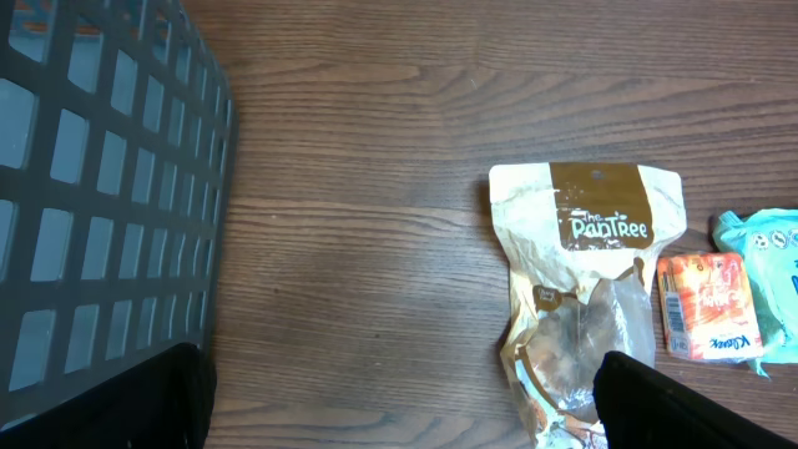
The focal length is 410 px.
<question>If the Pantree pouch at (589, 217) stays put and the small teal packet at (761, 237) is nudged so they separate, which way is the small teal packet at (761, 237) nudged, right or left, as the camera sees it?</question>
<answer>Right.</answer>
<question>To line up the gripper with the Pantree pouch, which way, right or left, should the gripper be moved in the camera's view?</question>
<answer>Right.</answer>
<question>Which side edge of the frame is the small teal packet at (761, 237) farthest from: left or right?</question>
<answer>Left.</answer>
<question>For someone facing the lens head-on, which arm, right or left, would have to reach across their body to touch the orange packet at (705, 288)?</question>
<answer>Right.</answer>
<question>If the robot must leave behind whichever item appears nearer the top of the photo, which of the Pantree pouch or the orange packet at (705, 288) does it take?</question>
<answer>The orange packet.</answer>
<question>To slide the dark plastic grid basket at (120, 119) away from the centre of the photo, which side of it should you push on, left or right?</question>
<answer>Right.</answer>
